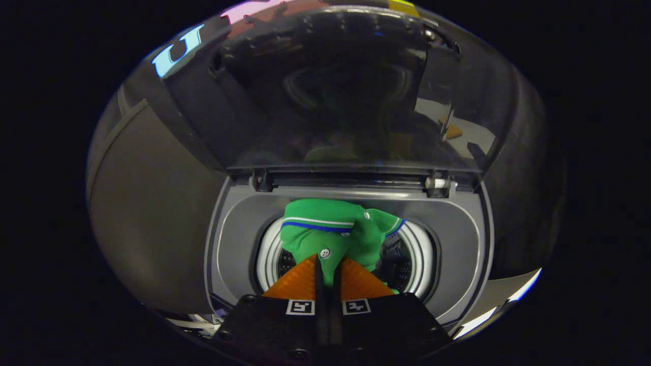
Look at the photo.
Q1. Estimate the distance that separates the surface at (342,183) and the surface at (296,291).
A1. Approximately 6.3 inches

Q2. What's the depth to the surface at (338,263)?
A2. Approximately 4.9 inches

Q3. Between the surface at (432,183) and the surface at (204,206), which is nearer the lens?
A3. The surface at (432,183)

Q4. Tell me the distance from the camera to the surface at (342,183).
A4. Approximately 8.5 inches

